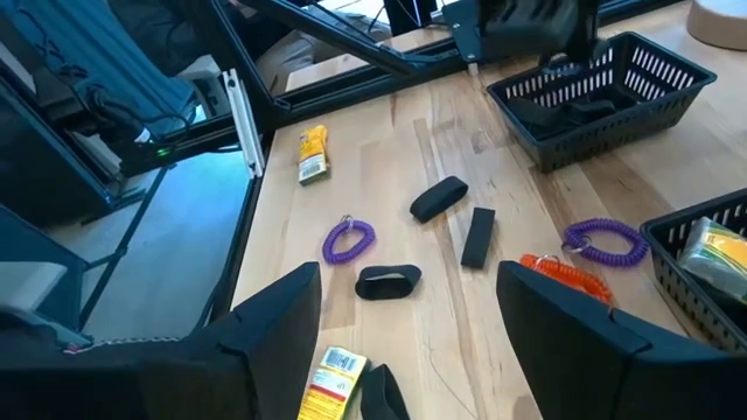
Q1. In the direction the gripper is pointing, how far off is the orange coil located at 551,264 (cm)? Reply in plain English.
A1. The remaining forward travel before the fingers are even with the orange coil located at 551,264 is 16.0 cm.

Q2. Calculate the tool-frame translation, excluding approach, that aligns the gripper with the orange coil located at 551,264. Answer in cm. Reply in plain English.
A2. To line the gripper up with the orange coil located at 551,264 in its own frame, it should move 11.9 cm to the right and 8.5 cm down.

